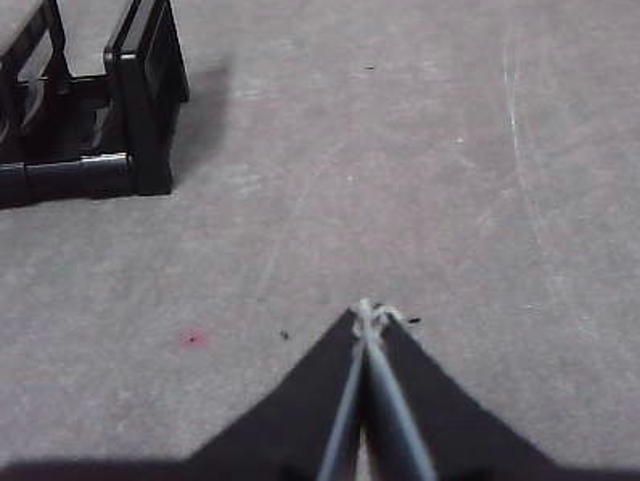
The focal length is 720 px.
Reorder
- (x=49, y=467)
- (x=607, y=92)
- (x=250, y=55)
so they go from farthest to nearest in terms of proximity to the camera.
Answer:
(x=250, y=55) → (x=607, y=92) → (x=49, y=467)

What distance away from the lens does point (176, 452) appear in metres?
0.258

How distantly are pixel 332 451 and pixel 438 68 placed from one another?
424 mm

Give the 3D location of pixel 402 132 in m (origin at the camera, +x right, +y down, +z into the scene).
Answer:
(0.048, -0.063, 0.417)

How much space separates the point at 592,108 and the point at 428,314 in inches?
7.97

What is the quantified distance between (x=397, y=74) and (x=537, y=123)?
0.109 meters

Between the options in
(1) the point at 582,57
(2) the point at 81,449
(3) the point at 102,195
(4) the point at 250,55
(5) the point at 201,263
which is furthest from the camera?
(4) the point at 250,55

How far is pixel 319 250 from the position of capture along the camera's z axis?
0.337 m

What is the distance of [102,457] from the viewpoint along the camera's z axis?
25.9 cm

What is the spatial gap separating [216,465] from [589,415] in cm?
22.2

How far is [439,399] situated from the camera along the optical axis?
0.310ft

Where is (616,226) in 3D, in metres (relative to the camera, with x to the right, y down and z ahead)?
(0.139, -0.007, 0.332)

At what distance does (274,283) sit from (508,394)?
0.368 ft

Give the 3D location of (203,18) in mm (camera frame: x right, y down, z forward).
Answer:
(-95, -181, 587)

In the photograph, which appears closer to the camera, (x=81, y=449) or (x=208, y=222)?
(x=81, y=449)

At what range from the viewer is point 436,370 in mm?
104

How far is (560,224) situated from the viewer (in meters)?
0.337

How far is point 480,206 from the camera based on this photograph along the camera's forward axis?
13.90 inches

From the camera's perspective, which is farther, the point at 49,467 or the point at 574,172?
the point at 574,172

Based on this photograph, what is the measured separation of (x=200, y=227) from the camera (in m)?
0.359

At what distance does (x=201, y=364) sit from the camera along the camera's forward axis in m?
0.288

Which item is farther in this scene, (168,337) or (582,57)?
(582,57)

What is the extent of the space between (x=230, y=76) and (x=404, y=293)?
0.250m
